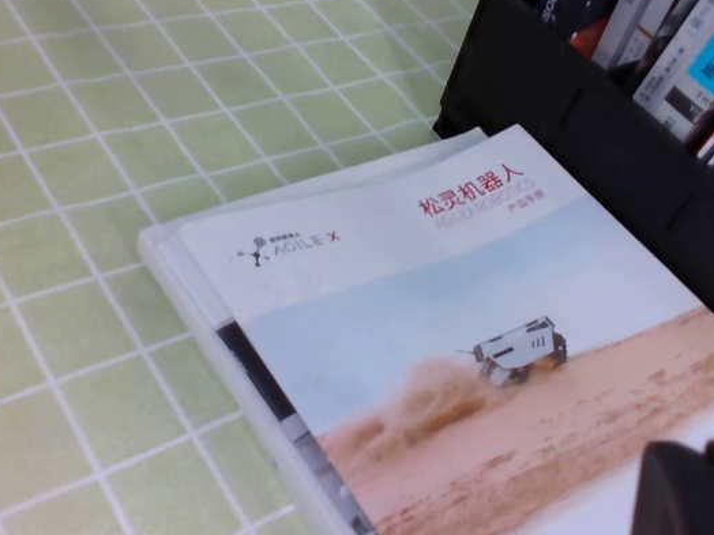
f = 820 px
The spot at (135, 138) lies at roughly 17.7 in from the camera.
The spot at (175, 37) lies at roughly 20.3 in from the camera.
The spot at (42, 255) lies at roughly 15.3 in from the camera.
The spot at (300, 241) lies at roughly 14.8 in from the camera.
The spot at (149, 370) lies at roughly 14.2 in from the camera.
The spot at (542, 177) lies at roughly 17.2 in from the camera.
